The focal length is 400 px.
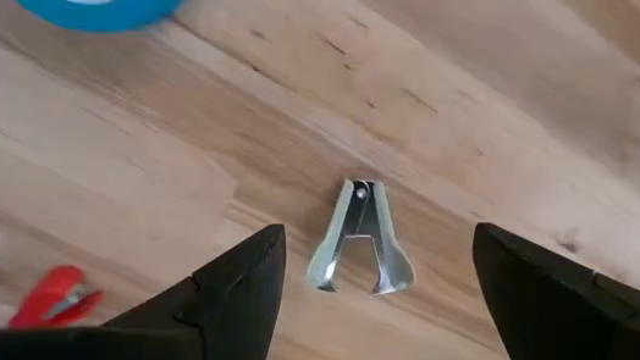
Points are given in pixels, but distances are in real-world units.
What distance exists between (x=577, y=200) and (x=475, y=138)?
6.8cm

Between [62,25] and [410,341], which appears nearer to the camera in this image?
[62,25]

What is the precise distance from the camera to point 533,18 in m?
0.160

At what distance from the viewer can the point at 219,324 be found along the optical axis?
0.066 meters

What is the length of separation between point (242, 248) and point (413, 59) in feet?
0.385

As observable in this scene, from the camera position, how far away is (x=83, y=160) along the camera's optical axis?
18.7cm

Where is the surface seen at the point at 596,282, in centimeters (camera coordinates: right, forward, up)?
(5.0, 6.7, -1.8)

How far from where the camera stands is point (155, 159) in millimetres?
187

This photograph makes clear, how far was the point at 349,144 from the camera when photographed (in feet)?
0.602

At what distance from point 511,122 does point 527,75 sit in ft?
0.073

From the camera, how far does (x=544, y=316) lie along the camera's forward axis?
0.239 feet

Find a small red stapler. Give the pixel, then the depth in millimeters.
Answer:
(54, 299), 205 millimeters

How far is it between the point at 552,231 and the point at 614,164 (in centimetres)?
4.5

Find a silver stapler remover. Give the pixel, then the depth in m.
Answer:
(368, 219), 0.191 m

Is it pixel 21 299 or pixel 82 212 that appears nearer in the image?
pixel 82 212

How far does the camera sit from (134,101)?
0.176 m

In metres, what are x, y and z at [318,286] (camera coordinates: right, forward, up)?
(0.000, 0.211, -0.056)

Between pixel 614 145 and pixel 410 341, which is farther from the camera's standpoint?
pixel 410 341

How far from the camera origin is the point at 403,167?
0.618 feet
